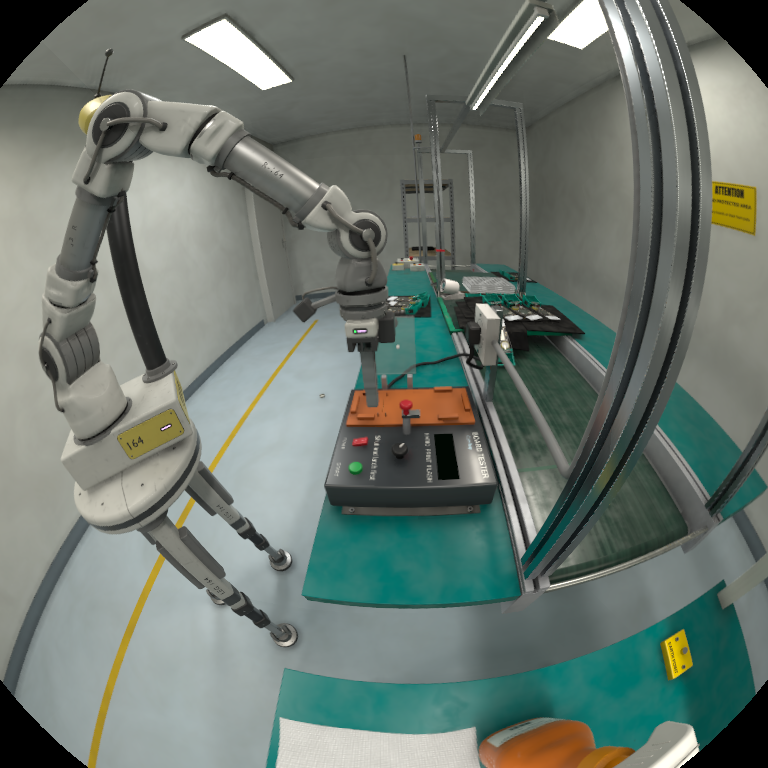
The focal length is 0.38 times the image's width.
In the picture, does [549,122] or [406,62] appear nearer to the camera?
[406,62]

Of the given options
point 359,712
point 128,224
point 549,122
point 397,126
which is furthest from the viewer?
point 397,126

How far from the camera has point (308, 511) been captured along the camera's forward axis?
122.5 cm

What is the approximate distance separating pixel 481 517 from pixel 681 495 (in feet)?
1.458

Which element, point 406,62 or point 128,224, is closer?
point 128,224

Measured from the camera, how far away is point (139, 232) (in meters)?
1.421

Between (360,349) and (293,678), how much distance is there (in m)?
0.426

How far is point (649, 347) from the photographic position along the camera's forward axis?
11.2 centimetres

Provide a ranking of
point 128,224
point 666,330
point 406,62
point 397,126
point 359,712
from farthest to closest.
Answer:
point 397,126 > point 406,62 > point 128,224 > point 359,712 > point 666,330

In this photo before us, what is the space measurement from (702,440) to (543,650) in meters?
0.824

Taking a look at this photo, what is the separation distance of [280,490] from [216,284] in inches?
90.17

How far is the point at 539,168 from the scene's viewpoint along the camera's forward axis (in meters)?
2.768

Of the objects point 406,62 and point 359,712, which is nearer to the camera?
point 359,712

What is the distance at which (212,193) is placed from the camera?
2.195 m

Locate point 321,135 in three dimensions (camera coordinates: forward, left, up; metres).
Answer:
(3.155, 0.925, 3.680)

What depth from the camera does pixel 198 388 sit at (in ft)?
7.538

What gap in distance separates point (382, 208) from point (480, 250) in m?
1.606

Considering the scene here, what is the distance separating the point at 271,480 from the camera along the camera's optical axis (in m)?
1.392

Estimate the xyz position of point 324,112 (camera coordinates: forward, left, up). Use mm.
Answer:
(2388, 717, 3272)

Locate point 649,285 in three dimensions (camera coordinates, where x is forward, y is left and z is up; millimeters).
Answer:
(109, -149, 55)

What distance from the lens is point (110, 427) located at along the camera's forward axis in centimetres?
33.3

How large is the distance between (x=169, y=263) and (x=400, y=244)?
3.202 m

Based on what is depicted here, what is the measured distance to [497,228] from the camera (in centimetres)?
376.5
